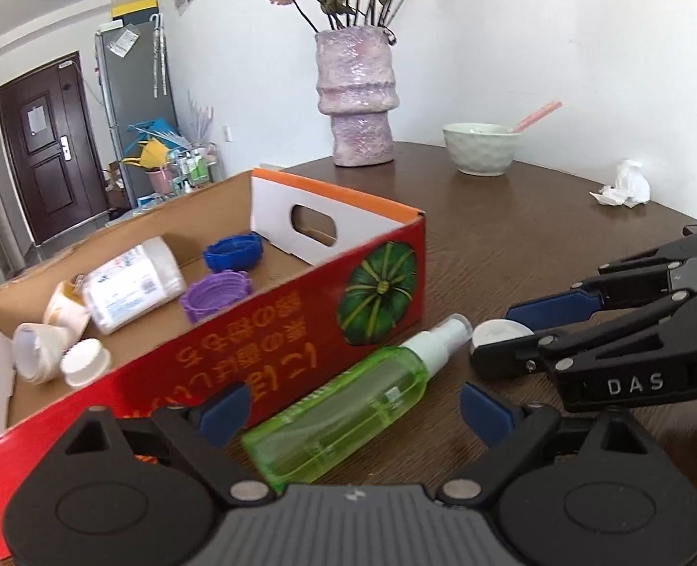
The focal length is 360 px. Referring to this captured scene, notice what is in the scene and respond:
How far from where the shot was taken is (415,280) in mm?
206

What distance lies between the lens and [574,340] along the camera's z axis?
0.395 feet

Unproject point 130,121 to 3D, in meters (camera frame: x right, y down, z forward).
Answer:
(-1.705, -1.279, 2.262)

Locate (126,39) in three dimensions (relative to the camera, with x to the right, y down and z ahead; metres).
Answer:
(-1.712, -1.885, 1.908)

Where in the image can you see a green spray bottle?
(339, 413)

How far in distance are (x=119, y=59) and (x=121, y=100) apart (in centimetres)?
35.0

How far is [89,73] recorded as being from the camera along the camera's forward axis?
9.527 ft

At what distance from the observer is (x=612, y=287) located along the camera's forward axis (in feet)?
0.50

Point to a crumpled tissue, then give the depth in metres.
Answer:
(623, 185), 0.368 metres

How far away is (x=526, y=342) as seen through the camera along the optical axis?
14.8 centimetres

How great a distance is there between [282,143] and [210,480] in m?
1.37

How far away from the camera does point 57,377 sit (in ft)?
0.66

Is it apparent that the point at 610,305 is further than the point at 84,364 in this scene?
No

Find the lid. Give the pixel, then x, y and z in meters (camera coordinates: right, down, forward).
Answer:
[497, 332], at (0.082, 0.027, 0.186)

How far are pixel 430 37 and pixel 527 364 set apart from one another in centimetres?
69.5

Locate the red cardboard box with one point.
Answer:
(281, 354)

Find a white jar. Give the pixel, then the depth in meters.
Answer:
(131, 290), 0.235 meters

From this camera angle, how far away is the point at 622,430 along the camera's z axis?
6.9cm

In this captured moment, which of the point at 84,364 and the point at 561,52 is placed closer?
the point at 84,364

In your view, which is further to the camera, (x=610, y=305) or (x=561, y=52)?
(x=561, y=52)

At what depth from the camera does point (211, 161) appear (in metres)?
1.85

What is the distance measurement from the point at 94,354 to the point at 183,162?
1.82 meters
